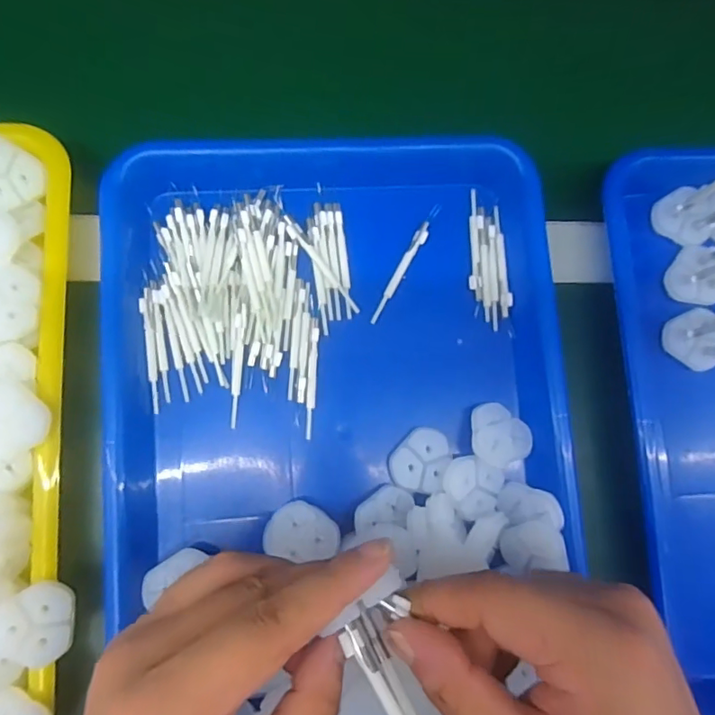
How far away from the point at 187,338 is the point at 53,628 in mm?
156

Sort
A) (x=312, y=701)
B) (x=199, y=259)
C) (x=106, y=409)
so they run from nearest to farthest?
(x=312, y=701) → (x=106, y=409) → (x=199, y=259)

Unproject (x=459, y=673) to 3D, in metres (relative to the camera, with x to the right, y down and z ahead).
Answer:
(0.036, 0.112, 0.189)

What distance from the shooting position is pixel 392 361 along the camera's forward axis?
31.7 cm

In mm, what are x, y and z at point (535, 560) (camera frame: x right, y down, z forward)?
(97, 110, 289)

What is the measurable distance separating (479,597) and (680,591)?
209mm

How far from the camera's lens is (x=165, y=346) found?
0.302m

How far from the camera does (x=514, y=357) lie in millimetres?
322

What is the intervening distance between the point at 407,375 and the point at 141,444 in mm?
154

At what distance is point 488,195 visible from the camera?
1.082 feet

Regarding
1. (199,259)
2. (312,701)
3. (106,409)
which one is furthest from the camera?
(199,259)

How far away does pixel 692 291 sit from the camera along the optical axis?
328mm

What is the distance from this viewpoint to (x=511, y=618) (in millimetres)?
185

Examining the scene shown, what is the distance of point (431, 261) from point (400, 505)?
145 millimetres

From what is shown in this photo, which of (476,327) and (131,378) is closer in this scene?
(131,378)

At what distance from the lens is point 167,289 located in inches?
11.89

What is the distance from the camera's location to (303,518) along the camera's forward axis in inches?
11.30

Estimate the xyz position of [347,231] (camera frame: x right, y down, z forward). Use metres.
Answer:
(-0.006, -0.075, 0.320)

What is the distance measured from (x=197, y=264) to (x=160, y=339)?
0.156 ft

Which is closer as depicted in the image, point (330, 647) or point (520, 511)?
point (330, 647)

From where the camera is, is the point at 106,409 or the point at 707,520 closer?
the point at 106,409

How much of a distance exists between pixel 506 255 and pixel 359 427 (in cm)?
13.8

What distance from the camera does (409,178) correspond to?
33.8 cm
